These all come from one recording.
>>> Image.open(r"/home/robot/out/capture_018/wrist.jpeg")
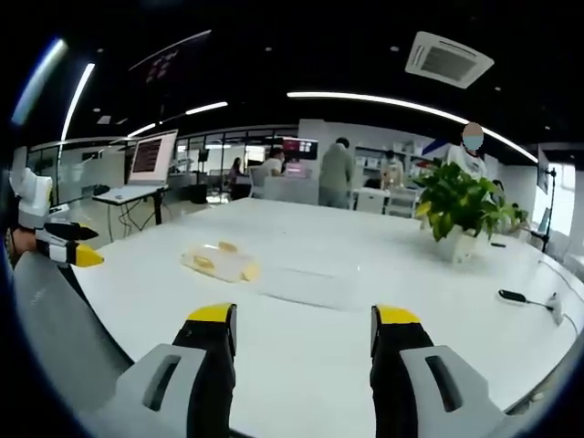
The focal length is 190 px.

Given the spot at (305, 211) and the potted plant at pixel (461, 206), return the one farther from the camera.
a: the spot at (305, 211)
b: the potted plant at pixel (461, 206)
a: the spot at (305, 211)
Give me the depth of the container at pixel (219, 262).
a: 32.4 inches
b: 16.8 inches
b: 16.8 inches
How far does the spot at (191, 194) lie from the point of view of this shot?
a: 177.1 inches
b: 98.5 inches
a: 177.1 inches
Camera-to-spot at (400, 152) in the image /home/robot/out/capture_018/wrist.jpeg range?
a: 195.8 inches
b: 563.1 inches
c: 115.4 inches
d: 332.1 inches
a: 195.8 inches
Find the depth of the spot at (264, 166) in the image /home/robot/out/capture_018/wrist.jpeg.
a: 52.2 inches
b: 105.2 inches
b: 105.2 inches
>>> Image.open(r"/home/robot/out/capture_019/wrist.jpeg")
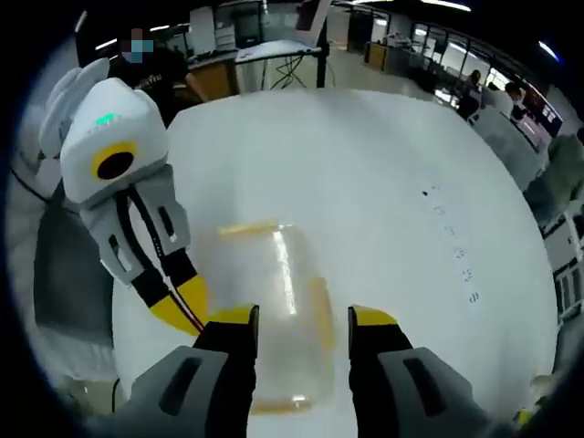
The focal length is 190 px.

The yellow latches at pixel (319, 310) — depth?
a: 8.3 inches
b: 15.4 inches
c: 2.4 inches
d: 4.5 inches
a: 8.3 inches
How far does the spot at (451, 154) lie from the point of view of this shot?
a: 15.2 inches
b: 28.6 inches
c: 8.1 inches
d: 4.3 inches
a: 15.2 inches
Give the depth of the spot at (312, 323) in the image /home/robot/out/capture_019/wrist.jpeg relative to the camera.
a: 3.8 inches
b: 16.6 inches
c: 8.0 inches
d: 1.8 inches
c: 8.0 inches
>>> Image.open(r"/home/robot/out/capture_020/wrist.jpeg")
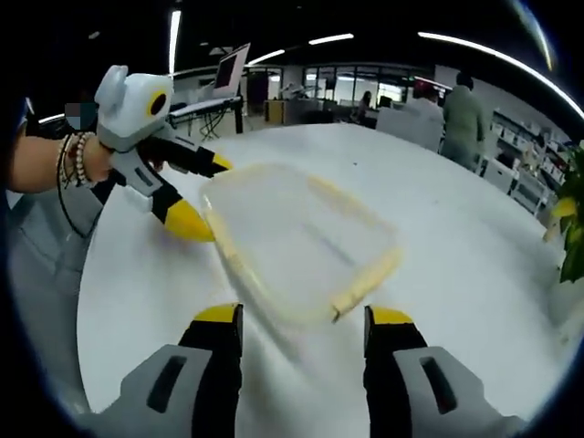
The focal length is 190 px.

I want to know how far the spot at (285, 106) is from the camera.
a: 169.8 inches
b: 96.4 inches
a: 169.8 inches
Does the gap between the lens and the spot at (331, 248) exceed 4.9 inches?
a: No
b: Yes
b: Yes
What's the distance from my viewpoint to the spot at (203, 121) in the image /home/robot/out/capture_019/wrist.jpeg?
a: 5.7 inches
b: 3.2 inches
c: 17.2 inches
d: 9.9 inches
c: 17.2 inches
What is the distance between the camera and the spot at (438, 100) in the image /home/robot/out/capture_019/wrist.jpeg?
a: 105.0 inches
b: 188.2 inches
a: 105.0 inches
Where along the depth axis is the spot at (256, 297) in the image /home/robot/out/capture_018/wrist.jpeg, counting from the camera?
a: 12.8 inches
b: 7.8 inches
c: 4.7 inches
a: 12.8 inches
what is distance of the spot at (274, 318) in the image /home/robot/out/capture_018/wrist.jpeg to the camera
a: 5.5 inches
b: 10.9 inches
b: 10.9 inches
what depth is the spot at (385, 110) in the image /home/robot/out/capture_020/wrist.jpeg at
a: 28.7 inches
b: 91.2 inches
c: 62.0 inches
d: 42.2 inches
d: 42.2 inches
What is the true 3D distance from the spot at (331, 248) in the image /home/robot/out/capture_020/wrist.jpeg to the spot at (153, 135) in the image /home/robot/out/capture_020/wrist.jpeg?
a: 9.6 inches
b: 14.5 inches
a: 9.6 inches
